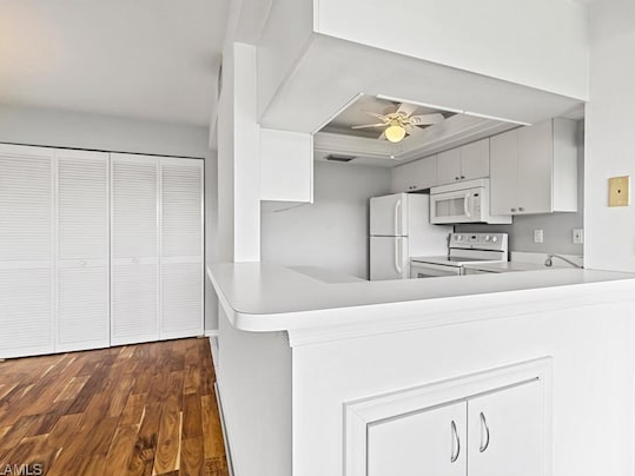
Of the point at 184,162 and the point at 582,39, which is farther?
the point at 184,162

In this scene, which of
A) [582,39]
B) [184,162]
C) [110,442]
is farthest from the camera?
[184,162]

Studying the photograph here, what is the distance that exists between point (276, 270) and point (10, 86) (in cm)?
316

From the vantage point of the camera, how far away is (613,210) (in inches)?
61.6

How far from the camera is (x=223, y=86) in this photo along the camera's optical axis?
99.6 inches

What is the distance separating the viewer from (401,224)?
12.7 feet

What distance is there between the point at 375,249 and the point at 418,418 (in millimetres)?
3444

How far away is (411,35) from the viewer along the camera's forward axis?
1291 mm

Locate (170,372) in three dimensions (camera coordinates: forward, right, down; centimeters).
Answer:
(327, -128, 118)

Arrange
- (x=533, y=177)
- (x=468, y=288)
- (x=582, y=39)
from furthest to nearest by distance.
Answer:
1. (x=533, y=177)
2. (x=582, y=39)
3. (x=468, y=288)

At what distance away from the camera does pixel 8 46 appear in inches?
99.2

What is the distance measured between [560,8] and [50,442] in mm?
3550

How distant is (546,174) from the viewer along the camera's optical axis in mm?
2530

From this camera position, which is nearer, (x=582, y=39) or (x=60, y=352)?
(x=582, y=39)

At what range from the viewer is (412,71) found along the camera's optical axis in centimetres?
144

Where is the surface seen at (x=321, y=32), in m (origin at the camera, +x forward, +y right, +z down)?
(1.15, 0.01, -0.66)

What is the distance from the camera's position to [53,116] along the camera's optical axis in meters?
3.80

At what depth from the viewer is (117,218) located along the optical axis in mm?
4007

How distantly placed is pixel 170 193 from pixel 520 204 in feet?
11.7

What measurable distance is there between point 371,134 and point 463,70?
8.49ft

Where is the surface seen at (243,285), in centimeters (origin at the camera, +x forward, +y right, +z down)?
(116, -23, 15)

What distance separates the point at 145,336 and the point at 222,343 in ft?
6.43

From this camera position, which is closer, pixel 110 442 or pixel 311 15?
pixel 311 15
